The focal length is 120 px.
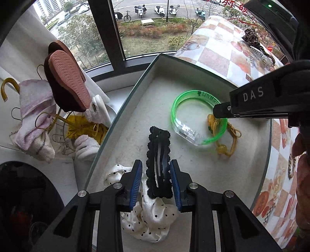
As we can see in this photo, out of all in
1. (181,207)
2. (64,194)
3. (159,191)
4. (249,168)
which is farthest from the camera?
(64,194)

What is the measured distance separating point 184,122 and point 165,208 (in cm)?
10.8

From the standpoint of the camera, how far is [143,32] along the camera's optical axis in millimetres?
1278

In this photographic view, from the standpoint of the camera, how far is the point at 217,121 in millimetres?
145

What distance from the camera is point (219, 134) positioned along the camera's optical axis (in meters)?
0.136

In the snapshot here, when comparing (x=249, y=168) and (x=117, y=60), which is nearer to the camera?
(x=249, y=168)

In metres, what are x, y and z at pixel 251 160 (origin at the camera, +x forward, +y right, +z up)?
(0.144, 0.152, -0.045)

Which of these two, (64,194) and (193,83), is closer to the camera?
(193,83)

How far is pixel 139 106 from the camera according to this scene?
6.35 inches

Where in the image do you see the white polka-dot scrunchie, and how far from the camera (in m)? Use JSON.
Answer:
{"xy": [153, 216], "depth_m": 0.096}

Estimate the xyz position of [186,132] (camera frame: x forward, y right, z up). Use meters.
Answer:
(0.141, 0.036, 0.000)

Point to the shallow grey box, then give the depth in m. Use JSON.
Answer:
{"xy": [193, 170], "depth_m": 0.140}

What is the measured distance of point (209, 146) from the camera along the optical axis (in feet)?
0.483

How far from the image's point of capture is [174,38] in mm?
1261

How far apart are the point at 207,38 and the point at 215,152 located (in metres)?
0.275

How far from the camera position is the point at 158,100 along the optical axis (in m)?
0.163

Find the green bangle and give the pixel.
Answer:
(193, 118)

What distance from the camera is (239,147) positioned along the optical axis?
14.8 cm

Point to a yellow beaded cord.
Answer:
[224, 141]

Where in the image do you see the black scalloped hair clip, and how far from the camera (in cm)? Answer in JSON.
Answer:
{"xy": [159, 154], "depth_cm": 11.9}

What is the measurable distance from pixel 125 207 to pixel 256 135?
21.6cm

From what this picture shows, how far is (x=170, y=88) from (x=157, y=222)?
6.75 inches
